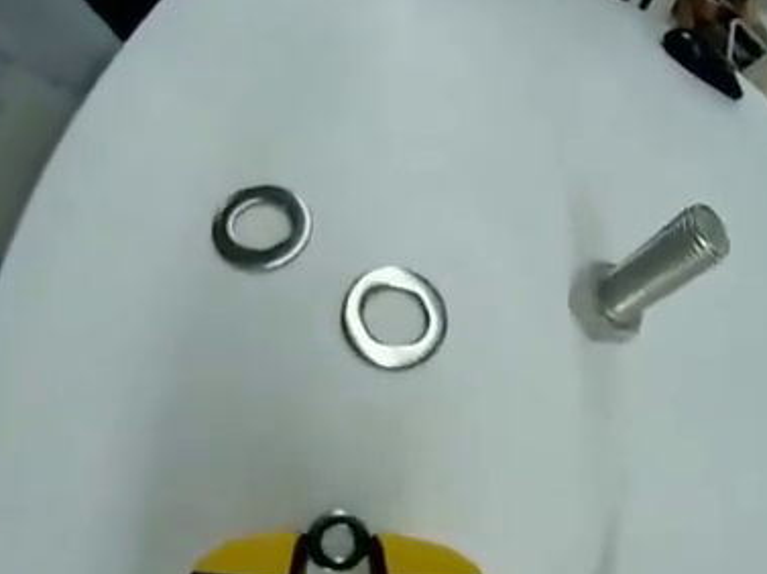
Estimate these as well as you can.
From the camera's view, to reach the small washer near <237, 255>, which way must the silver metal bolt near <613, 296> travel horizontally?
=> Left.
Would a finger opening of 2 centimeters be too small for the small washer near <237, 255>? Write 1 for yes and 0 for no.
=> 1
